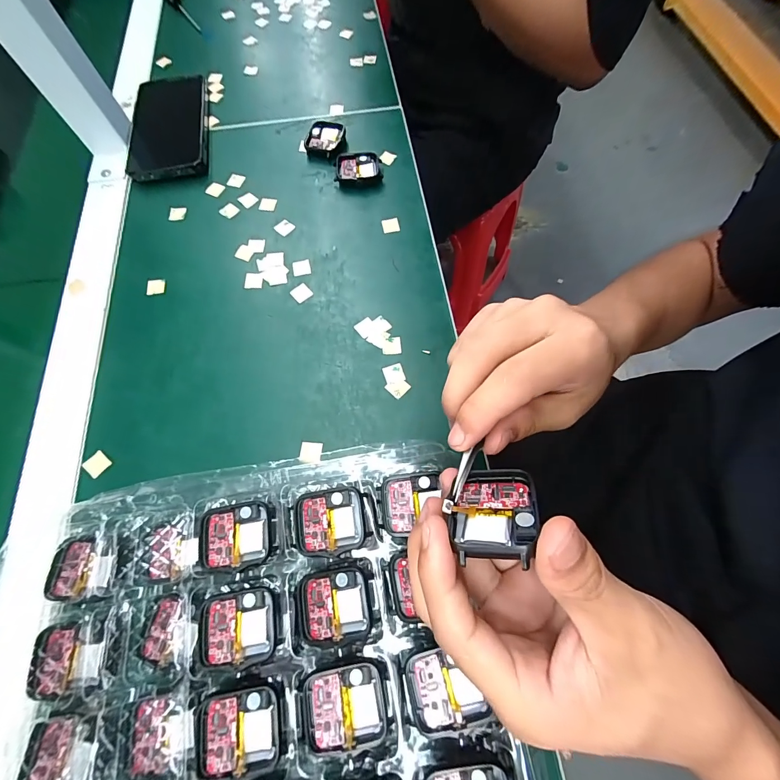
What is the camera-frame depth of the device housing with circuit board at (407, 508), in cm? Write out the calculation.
Edge pixels: (407, 476), (406, 536)
True size across the line of sight ≈ 3.8 cm
Size in the image = √((407 - 406)² + (536 - 476)²) = 60 px
Focal length ≈ 350 px
Distance = focal length × true size / size in the image = 350 × 3.8 / 60 = 22.2 cm
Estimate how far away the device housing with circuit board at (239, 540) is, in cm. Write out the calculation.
Edge pixels: (201, 537), (270, 537)
True size across the line of sight ≈ 4.3 cm
Size in the image = 270 - 201 = 69 px
Distance = focal length × true size / size in the image = 350 × 4.3 / 69 = 21.8 cm
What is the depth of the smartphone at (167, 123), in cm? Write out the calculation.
Edge pixels: (167, 78), (167, 180)
True size across the line of sight ≈ 11.2 cm
Size in the image = 180 - 78 = 102 px
Distance = focal length × true size / size in the image = 350 × 11.2 / 102 = 38.4 cm
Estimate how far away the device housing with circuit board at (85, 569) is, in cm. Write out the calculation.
Edge pixels: (49, 570), (115, 570)
True size across the line of sight ≈ 4.1 cm
Size in the image = 115 - 49 = 66 px
Distance = focal length × true size / size in the image = 350 × 4.1 / 66 = 21.7 cm
